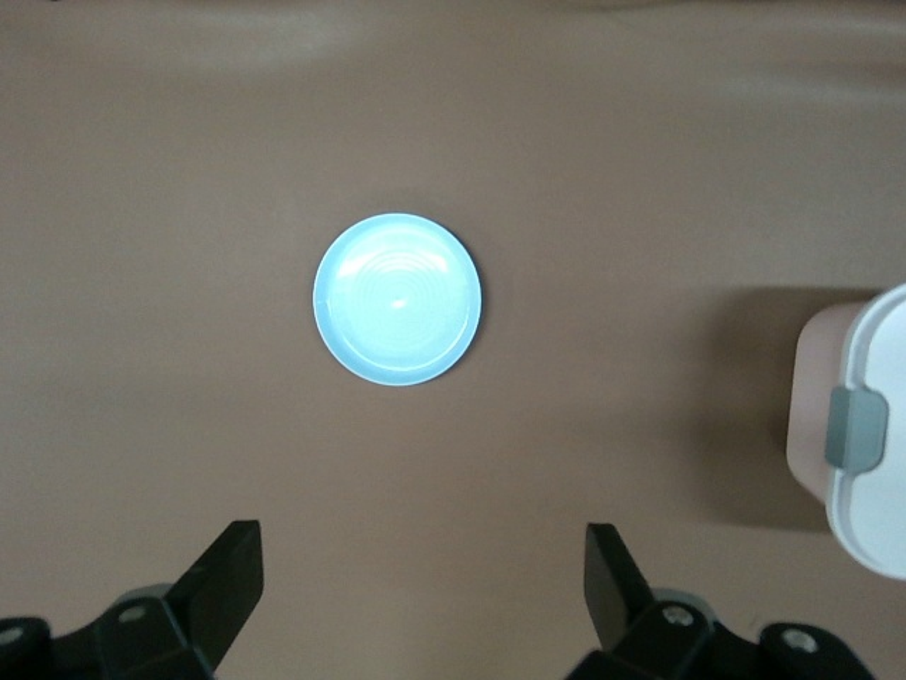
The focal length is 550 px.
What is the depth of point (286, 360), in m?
0.630
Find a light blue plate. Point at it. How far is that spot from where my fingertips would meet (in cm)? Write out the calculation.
Where the fingertips would meet: at (423, 553), depth ≈ 16.4 cm
Light blue plate: at (398, 286), depth ≈ 60.2 cm
Ahead = object depth - fingertip depth = 60.2 - 16.4 = 43.8 cm
Right of the fingertips ≈ -5.4 cm
Down from the fingertips ≈ -12.7 cm
Total distance = √(ahead² + right² + down²) = √(43.8² + (-5.4)² + (-12.7)²) = 45.9 cm
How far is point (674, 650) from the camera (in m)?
0.095
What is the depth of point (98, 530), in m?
0.682
